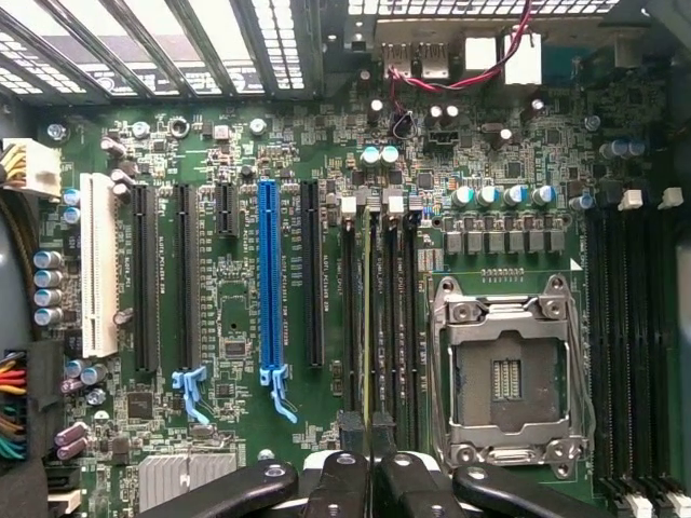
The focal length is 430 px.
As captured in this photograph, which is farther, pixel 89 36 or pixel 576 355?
pixel 576 355

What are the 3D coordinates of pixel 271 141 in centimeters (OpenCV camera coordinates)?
(-3.7, -6.2, 21.6)

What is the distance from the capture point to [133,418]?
0.693 feet

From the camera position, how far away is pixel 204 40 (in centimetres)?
16.0

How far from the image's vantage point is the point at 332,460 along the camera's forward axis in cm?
9.9

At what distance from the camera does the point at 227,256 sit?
0.21m

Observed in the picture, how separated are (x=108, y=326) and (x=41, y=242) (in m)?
0.06

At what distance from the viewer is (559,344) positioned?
0.21 metres

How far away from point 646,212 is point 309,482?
21.1 centimetres

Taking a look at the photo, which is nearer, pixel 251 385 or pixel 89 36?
pixel 89 36

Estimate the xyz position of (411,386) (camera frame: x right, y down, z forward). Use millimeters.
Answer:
(34, 61, 212)

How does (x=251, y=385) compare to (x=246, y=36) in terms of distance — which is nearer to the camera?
(x=246, y=36)

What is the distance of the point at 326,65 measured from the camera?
21.0 centimetres

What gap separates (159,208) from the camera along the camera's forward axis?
21.4 centimetres

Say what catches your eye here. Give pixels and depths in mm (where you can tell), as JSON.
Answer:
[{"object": "ram", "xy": [367, 313]}, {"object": "CPU socket", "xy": [507, 378], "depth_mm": 215}]

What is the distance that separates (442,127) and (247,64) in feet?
0.32

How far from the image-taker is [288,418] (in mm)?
197

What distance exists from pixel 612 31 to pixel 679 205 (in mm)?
93
